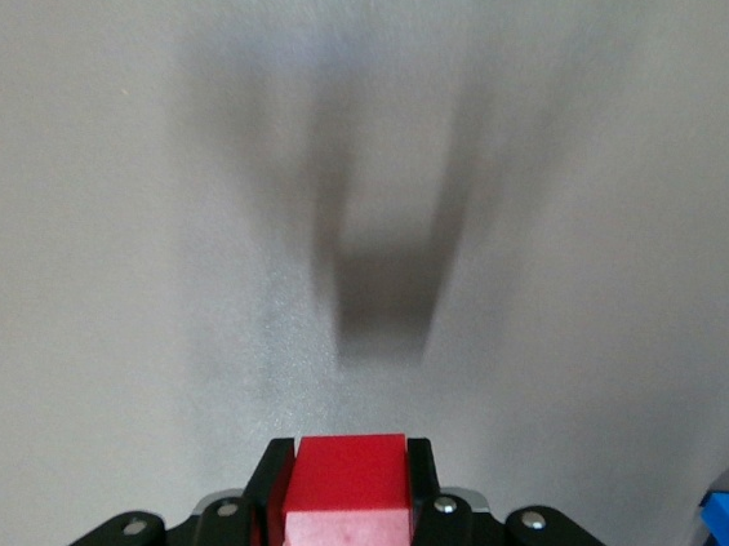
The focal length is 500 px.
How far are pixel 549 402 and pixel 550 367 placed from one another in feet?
0.06

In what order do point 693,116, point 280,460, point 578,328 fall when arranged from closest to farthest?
point 280,460 → point 693,116 → point 578,328

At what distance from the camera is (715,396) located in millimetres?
220

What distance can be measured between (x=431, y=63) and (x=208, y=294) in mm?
118

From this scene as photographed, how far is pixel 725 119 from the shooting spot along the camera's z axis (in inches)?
6.65

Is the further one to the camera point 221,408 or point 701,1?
point 221,408

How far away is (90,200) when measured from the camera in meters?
0.18

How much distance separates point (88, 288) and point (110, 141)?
0.06 meters

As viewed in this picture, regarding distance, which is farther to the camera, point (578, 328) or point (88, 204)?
point (578, 328)

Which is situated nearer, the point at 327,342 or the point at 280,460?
the point at 280,460

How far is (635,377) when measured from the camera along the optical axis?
0.21 m

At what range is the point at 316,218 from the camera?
184mm

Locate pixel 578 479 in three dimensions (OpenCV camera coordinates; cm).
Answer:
(10.6, 10.2, 24.1)

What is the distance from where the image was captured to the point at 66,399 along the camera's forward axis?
21.8 cm

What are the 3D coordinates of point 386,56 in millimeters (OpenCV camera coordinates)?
(7, -70, 161)

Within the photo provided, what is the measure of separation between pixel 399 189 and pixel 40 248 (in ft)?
0.44

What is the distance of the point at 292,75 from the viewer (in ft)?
0.54

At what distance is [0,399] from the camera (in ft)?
0.72

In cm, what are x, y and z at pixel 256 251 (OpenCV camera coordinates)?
(-4.1, -0.8, 19.0)

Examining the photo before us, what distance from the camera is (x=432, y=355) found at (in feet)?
0.69

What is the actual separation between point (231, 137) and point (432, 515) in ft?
0.43

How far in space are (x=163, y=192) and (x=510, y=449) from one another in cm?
18.7

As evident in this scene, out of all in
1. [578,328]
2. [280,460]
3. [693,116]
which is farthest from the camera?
[578,328]
